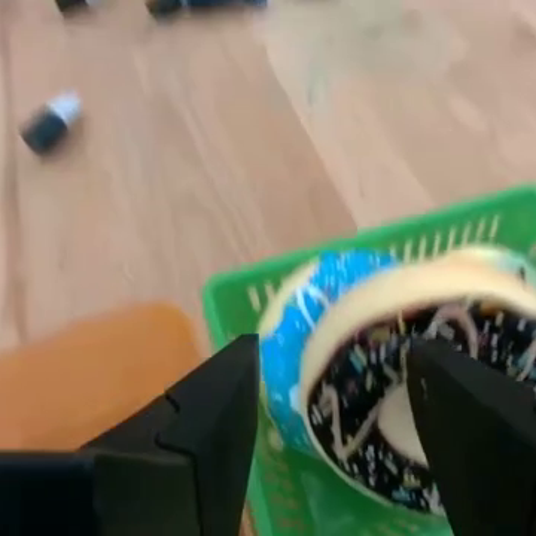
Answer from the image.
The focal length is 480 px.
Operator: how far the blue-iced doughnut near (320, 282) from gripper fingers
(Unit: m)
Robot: Around 0.07 m to the blue-iced doughnut near (320, 282).
